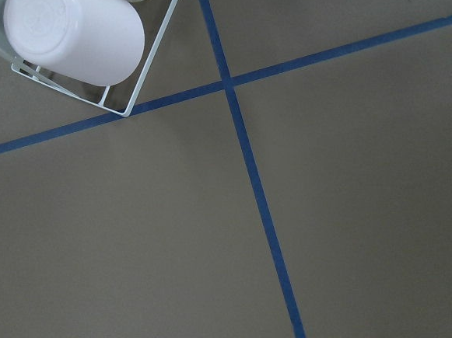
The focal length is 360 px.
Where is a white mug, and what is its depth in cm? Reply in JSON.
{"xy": [71, 27], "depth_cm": 22.3}
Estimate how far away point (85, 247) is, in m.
0.377
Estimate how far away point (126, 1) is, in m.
0.291
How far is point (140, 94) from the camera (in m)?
0.385
